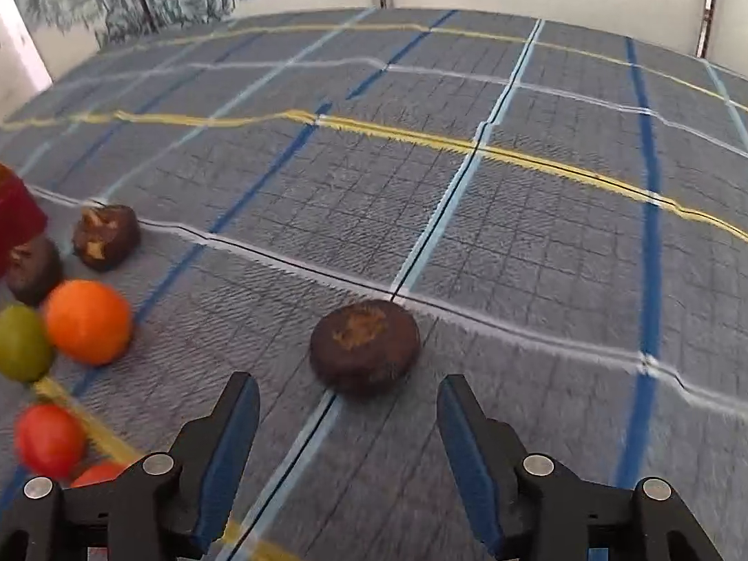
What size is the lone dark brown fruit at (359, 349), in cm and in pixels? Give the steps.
Actual size ~ 3.8 cm
Edge pixels: (311, 366), (418, 330)
Size in the image = sqrt((418 - 311)**2 + (366 - 330)**2) = 113 px
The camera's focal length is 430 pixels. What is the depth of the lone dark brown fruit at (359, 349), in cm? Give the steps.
Depth = focal length * actual size / size in the image = 430 * 3.8 / 113 = 14.5 cm
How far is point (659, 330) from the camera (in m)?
0.14
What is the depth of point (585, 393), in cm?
13.0
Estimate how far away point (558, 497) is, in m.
0.06
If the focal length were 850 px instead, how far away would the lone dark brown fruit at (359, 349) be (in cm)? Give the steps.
Depth = focal length * actual size / size in the image = 850 * 3.8 / 113 = 28.6 cm
